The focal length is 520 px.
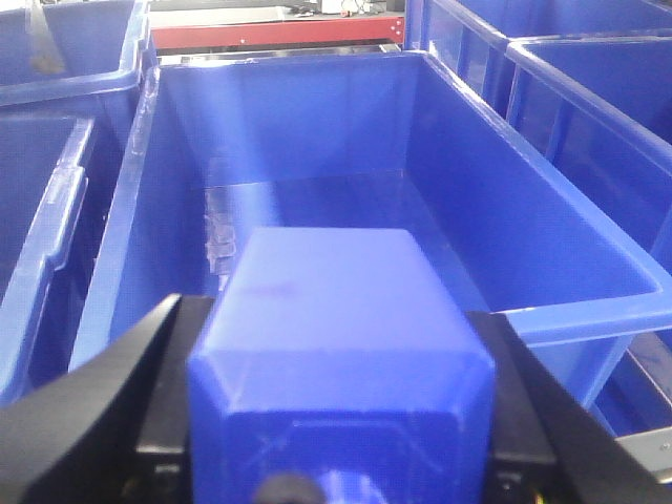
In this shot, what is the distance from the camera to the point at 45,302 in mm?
326

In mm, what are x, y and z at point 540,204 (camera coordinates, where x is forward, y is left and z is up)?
(424, -175, 20)

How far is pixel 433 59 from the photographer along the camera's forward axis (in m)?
0.646

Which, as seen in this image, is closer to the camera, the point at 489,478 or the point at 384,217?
the point at 489,478

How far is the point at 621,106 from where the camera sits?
2.474 ft

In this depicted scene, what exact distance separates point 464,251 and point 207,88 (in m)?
0.361

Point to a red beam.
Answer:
(274, 35)

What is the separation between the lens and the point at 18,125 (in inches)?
20.05

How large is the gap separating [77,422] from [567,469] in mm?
64

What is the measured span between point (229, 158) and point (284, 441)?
0.650 metres

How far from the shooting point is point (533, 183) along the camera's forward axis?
43.1cm

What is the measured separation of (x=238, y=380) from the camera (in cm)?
6.9

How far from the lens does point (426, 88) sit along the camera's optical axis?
650 millimetres

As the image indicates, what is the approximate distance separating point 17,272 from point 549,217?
379 millimetres

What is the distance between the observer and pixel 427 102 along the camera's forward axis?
0.649 metres

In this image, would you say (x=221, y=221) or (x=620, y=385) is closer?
(x=620, y=385)

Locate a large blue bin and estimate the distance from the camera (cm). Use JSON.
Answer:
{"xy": [546, 242], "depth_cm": 41.9}

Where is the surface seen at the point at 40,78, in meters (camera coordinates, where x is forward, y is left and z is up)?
(0.775, 0.417, 0.223)

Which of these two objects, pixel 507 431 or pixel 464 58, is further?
pixel 464 58
